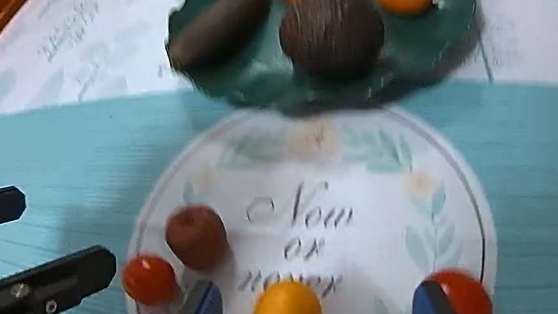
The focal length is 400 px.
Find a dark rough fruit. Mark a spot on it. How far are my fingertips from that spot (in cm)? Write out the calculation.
Where the fingertips would meet: pixel (320, 293), depth ~ 12.9 cm
Dark rough fruit: pixel (332, 31), depth ~ 21.2 cm
Forward = object depth - fingertip depth = 21.2 - 12.9 = 8.3 cm
Right of the fingertips ~ 0.7 cm
Down from the fingertips ~ -12.0 cm
Total distance = sqrt(forward**2 + right**2 + down**2) = sqrt(8.3**2 + 0.7**2 + (-12.0)**2) = 14.6 cm
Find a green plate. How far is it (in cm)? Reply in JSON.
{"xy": [423, 49], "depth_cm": 24.3}
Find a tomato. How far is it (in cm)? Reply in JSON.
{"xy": [471, 301], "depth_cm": 15.2}
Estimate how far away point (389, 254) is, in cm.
19.6
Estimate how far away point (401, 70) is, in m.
0.230
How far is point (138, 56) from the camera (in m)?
0.327
